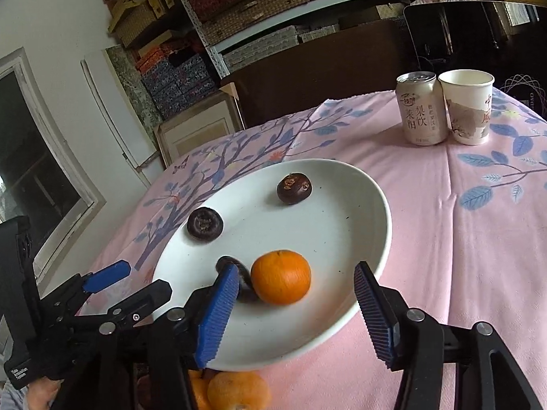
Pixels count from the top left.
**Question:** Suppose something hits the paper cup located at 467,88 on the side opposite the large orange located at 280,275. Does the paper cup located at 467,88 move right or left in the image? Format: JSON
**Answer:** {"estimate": "left"}

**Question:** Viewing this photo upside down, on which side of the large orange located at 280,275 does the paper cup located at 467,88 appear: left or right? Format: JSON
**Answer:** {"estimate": "left"}

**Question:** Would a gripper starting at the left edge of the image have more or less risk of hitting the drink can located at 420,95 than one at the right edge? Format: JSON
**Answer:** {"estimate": "less"}

